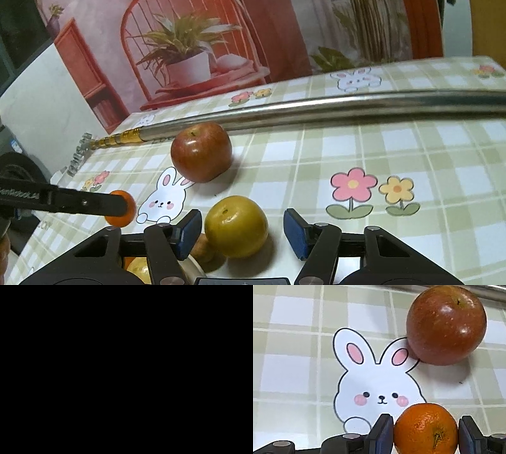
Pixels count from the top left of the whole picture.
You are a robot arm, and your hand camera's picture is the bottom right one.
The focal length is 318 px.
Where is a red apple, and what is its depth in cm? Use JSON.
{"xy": [446, 326], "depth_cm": 22.1}
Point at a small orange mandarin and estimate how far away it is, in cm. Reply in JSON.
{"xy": [426, 436], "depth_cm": 13.1}
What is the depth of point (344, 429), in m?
0.194
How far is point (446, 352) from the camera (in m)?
0.229
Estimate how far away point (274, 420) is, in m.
0.180
